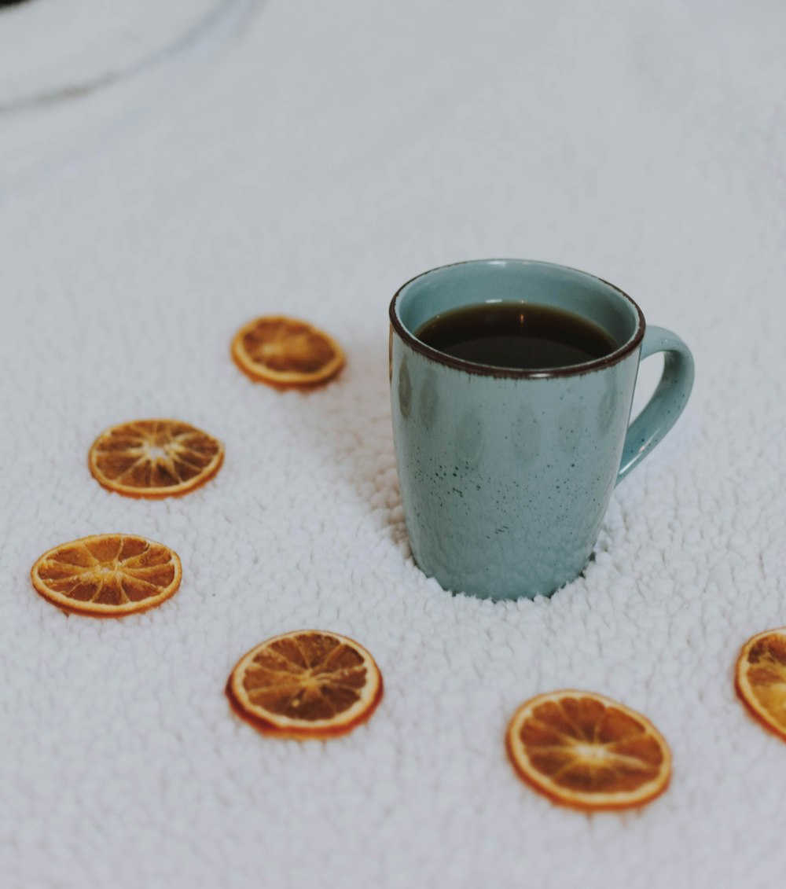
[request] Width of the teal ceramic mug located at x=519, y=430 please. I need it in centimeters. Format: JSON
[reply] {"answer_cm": 12.1}
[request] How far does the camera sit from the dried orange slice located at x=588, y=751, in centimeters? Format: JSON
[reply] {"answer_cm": 47.6}
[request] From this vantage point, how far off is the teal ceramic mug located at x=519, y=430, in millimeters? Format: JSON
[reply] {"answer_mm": 500}
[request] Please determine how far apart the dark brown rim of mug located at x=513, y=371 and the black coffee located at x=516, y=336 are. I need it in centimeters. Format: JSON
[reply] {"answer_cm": 6.0}
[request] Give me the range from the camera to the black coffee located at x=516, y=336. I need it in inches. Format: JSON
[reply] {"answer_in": 21.5}
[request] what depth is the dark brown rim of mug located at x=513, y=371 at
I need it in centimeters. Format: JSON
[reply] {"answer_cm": 48.8}
